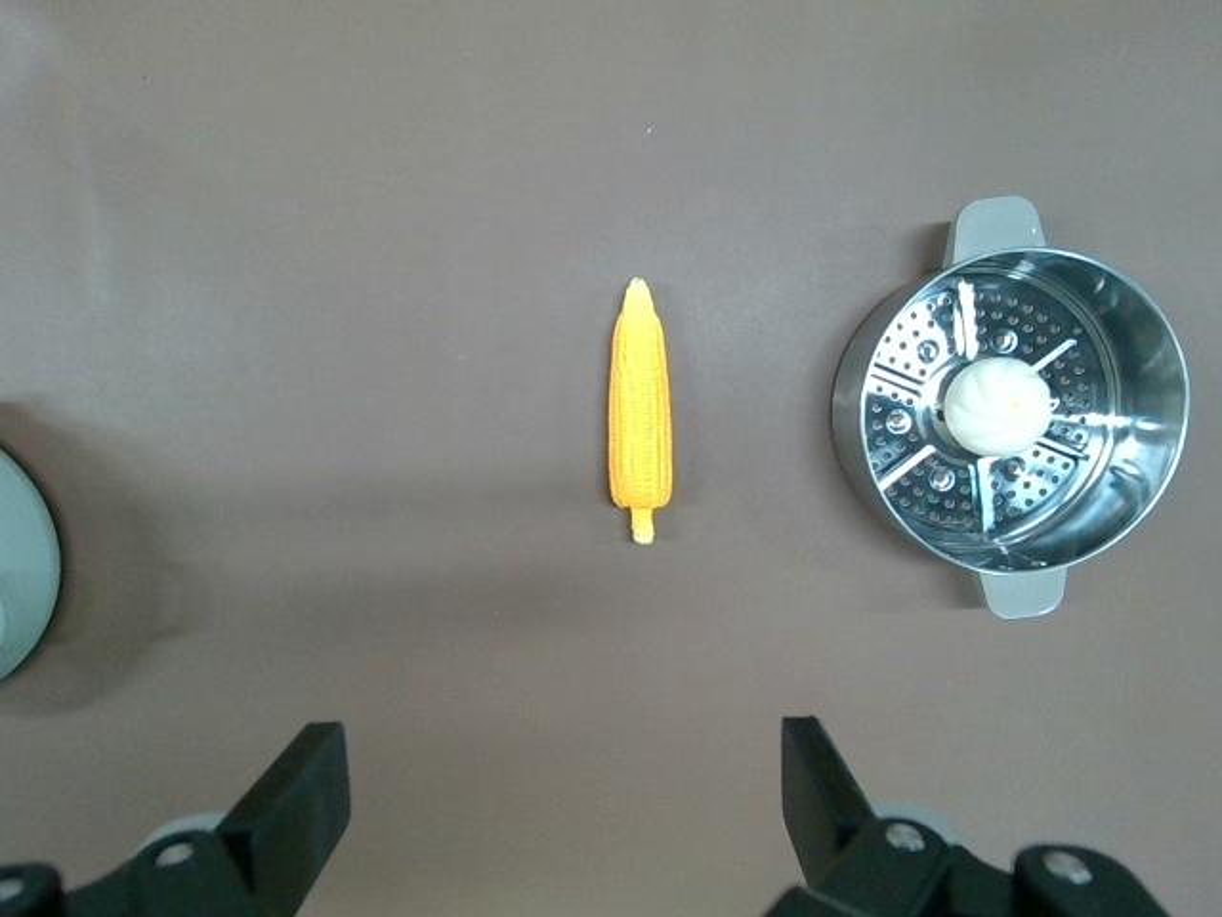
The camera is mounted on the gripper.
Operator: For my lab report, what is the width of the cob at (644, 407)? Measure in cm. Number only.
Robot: 4.9
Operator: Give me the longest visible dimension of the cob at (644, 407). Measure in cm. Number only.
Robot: 21.0
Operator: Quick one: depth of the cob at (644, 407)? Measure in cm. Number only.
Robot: 56.9
